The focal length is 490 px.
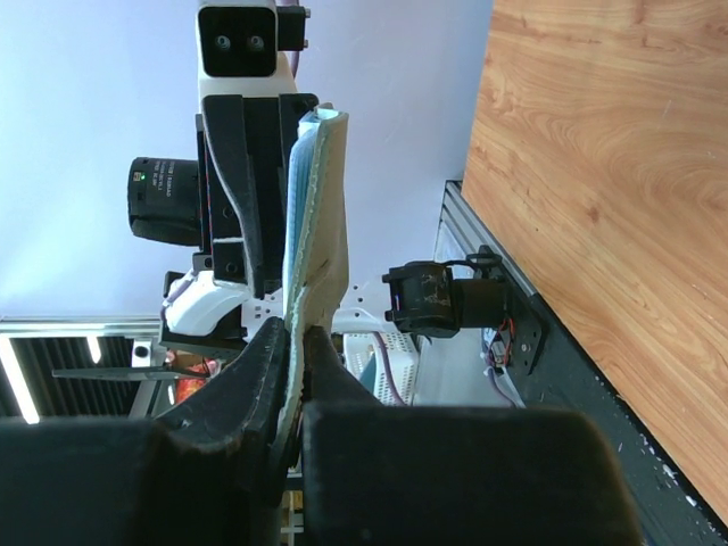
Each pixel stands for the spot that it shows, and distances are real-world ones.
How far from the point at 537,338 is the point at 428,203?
39.4cm

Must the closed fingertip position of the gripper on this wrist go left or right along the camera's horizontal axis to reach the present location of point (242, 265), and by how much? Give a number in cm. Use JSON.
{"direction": "left", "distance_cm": 4.4}

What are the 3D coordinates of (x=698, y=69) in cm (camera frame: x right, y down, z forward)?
(22.2, -13.6, 34.5)

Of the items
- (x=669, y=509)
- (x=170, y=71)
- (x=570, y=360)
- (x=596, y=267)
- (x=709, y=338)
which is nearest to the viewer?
(x=709, y=338)

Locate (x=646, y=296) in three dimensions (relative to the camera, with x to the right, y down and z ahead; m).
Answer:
(0.216, 0.018, 0.396)

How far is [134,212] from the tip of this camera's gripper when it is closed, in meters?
0.228

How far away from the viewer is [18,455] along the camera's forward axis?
0.100ft

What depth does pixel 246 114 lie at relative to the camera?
258 mm

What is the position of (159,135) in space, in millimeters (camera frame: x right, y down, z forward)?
(-326, -219, 748)

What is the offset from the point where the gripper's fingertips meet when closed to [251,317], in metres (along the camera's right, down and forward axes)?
(-0.123, 0.040, 0.463)

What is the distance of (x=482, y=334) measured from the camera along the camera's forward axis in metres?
0.713

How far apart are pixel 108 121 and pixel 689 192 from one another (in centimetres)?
74.7

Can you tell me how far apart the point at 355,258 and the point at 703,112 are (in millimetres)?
635

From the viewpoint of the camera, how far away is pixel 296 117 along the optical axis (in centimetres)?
25.3

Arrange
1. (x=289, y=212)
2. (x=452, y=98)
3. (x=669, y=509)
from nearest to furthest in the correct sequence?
(x=289, y=212) → (x=669, y=509) → (x=452, y=98)

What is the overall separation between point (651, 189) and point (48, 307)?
979 mm

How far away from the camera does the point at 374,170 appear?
833 millimetres

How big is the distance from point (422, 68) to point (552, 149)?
0.996ft

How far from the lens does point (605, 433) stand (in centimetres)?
44.4

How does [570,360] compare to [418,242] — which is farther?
[418,242]

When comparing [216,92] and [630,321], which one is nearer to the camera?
[216,92]

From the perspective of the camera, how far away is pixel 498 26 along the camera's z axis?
0.659 metres

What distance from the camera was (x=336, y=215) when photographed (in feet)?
0.424

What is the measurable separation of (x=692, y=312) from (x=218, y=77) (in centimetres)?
34.4

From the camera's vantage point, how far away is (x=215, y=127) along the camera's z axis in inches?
9.66

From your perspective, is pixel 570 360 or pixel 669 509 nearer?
pixel 669 509

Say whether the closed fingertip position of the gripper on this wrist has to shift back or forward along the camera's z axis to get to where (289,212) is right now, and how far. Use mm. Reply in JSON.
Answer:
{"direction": "back", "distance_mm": 25}
